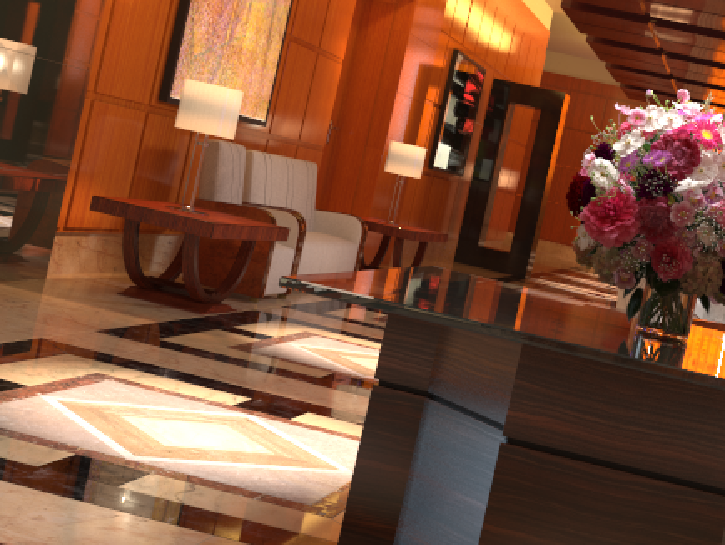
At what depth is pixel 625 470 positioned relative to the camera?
3217 mm

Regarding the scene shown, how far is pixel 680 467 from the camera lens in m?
3.18

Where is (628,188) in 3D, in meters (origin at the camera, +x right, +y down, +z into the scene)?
(0.67, -0.21, 3.66)

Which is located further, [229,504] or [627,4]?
[627,4]

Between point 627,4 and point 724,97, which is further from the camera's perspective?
point 724,97

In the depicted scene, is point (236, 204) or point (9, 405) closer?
point (9, 405)

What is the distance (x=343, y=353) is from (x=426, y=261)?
10.4 meters

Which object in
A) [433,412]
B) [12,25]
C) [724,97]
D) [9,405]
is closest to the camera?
[433,412]

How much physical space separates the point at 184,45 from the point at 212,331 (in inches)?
102

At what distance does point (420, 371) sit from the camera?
147 inches

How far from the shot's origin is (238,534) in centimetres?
398

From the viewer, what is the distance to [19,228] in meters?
8.18

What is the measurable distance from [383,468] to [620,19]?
1375 cm

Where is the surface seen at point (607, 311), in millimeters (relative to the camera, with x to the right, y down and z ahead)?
(723, 117, 4345)

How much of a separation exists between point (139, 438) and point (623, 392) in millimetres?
2153

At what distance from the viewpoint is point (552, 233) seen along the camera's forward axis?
30.9 meters

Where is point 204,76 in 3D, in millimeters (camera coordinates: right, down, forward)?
(-1051, -1326, 10157)

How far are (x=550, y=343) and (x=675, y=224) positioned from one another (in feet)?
2.18

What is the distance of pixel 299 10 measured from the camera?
11887 millimetres

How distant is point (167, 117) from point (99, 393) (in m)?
4.56

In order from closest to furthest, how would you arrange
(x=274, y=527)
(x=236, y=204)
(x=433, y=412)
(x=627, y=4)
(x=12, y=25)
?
(x=433, y=412), (x=274, y=527), (x=12, y=25), (x=236, y=204), (x=627, y=4)

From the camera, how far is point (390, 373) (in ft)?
12.3

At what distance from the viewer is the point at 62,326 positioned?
6.98 m
